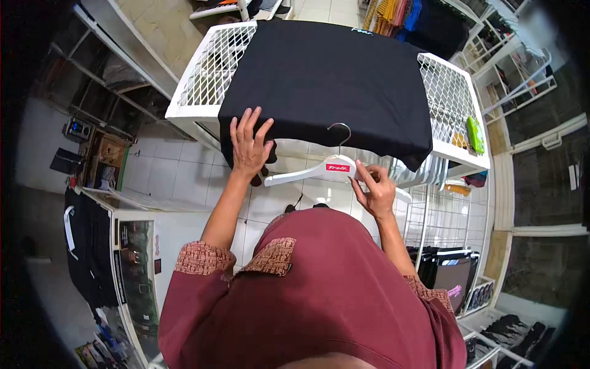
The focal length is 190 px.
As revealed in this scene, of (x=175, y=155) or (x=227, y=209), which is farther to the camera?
(x=175, y=155)

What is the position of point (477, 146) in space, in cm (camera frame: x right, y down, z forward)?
(47.0, -10.0, 34.9)

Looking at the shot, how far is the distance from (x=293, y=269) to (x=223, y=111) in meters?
0.37

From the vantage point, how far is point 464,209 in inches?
80.69

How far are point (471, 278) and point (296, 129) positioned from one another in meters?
1.33

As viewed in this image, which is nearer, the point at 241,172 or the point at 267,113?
the point at 267,113

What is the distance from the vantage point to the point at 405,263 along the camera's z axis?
0.39m

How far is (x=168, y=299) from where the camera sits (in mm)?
183

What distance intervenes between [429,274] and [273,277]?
2.516ft

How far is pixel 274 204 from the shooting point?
4.911 feet

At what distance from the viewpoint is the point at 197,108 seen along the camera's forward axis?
1.321 ft

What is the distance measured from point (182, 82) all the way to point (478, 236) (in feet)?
6.54

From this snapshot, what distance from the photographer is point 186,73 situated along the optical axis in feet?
1.35

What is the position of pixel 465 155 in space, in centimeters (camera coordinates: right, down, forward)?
(44.8, -8.0, 38.8)

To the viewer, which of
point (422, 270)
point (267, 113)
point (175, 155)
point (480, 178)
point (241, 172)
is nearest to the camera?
point (267, 113)

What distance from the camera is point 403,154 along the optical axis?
0.41 m

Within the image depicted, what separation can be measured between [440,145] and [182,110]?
687 mm

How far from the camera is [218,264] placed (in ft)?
1.05

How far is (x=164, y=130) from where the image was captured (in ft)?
4.79

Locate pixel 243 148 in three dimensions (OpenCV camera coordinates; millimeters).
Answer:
(-140, -78, 406)

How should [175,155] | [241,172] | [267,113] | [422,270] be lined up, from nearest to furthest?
[267,113] < [241,172] < [422,270] < [175,155]

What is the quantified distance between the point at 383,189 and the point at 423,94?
288 millimetres

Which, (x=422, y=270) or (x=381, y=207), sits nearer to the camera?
(x=381, y=207)
